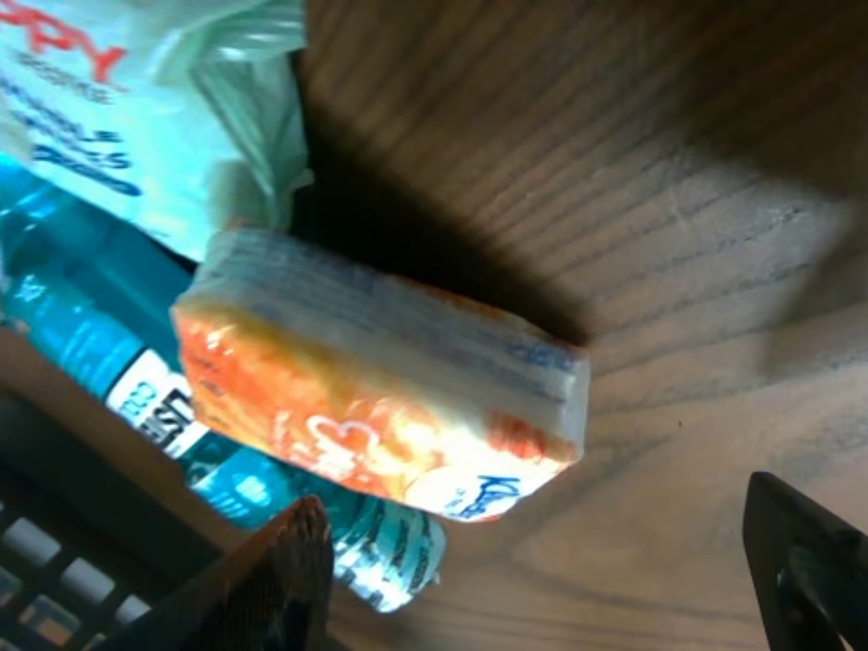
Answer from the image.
Prompt: In a horizontally flipped copy of this photo, which side of the bottle at pixel (62, 299) would the packet at pixel (364, 373) be on: left or right?
Response: left

Prompt: Would packing the bottle at pixel (62, 299) away shrink the tally of items left of the gripper in the camera's view?
Response: yes

